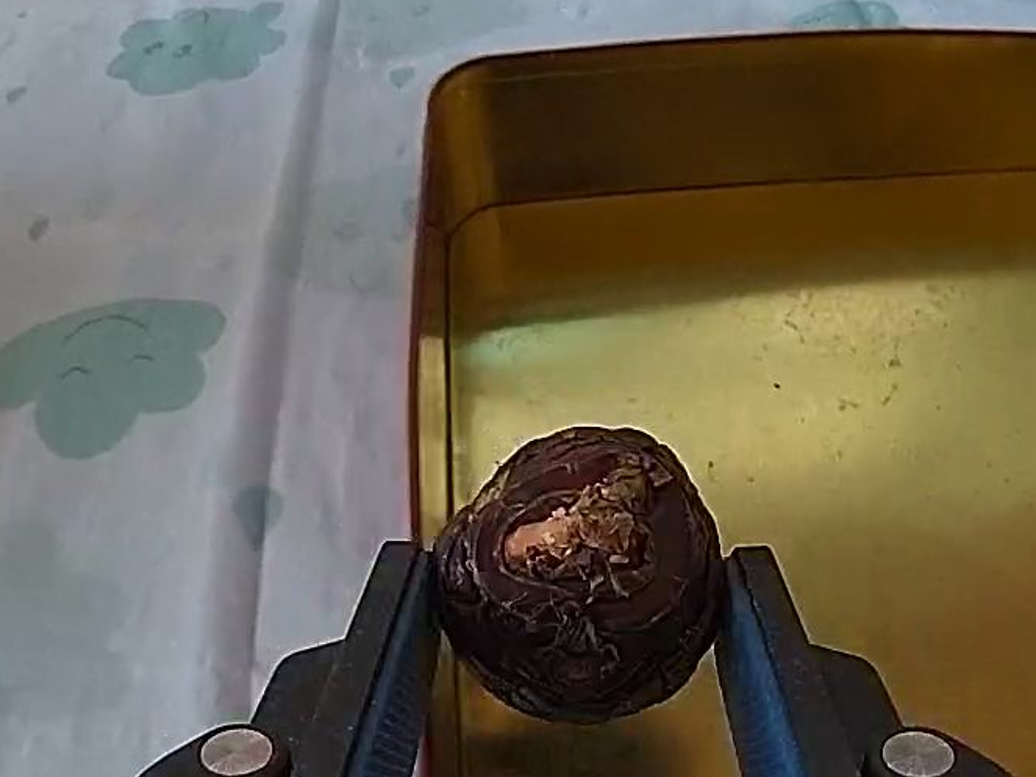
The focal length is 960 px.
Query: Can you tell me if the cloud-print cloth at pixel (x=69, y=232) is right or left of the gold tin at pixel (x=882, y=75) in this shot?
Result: Left
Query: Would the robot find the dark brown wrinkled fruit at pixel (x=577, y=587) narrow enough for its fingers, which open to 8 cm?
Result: Yep
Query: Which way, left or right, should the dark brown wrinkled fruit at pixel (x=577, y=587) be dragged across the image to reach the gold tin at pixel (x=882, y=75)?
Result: Right
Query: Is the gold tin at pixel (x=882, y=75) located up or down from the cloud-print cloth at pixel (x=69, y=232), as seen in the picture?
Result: Up
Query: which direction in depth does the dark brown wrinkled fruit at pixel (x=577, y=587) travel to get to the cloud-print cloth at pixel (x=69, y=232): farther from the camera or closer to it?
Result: Farther
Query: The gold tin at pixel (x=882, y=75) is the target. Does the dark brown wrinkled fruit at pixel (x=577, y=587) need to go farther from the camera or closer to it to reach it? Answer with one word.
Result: Farther
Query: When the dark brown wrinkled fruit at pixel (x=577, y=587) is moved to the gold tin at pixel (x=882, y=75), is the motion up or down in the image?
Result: Up
